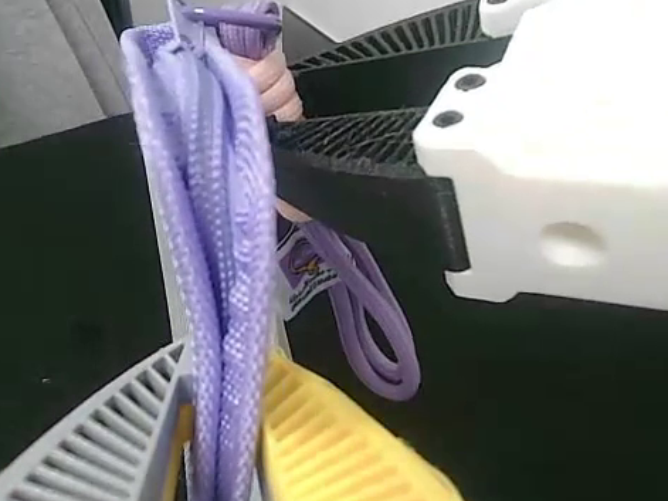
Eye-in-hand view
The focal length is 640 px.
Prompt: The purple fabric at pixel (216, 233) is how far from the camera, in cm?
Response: 11.1

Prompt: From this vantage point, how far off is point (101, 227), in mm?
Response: 369

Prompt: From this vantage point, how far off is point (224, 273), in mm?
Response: 111

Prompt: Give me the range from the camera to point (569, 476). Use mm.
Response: 247

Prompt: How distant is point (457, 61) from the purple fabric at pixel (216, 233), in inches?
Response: 3.9

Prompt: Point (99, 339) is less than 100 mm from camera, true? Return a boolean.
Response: False

